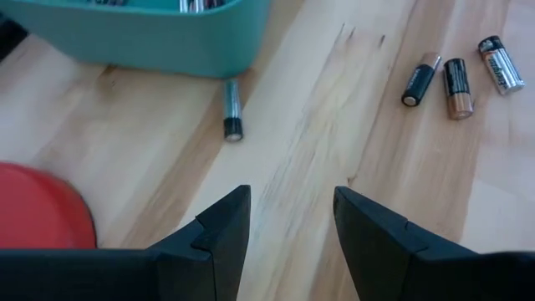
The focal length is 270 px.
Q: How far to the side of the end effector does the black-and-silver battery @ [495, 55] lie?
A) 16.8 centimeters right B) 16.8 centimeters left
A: A
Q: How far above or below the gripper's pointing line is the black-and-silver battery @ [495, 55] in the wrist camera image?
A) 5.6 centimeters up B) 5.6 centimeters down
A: A
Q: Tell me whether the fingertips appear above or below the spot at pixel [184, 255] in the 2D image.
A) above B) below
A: A
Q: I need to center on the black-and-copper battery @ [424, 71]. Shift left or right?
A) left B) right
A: B
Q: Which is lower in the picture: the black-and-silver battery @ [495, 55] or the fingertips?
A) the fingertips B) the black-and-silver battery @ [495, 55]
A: A
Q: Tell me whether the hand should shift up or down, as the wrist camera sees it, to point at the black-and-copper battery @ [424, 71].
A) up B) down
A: A
